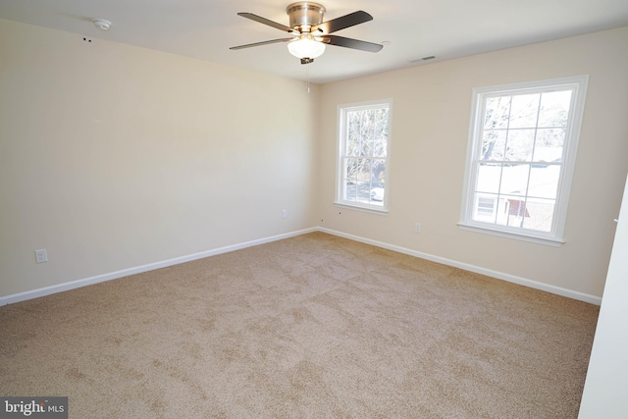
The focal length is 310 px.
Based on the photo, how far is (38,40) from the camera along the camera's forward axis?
2719 mm

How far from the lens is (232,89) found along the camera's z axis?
4047 millimetres

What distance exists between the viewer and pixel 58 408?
1.70m

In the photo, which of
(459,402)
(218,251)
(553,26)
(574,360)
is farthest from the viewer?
(218,251)

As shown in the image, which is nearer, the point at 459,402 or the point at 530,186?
the point at 459,402

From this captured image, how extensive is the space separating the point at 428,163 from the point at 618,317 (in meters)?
3.15

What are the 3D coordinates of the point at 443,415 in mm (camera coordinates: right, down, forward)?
(711, 1136, 1684)

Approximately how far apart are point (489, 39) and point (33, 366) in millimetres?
4476

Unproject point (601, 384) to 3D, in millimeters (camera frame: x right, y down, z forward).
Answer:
(985, 600, 1049)

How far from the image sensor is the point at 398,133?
4.20m

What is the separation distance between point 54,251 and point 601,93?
5343mm

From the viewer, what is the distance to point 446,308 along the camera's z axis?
2840 millimetres

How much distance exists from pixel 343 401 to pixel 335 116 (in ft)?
13.7

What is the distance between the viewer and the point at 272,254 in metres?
4.26

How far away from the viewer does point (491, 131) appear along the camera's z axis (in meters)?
3.46

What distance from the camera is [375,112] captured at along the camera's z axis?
4535 mm

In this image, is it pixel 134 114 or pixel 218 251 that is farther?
pixel 218 251

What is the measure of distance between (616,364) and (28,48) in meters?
4.33

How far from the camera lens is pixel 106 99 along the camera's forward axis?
3.13m

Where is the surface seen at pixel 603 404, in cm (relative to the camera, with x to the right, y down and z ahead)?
(99, 66, 104)

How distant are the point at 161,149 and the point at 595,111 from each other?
442 cm

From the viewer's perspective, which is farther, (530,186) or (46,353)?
(530,186)

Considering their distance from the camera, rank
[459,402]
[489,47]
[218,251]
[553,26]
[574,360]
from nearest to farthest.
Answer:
1. [459,402]
2. [574,360]
3. [553,26]
4. [489,47]
5. [218,251]
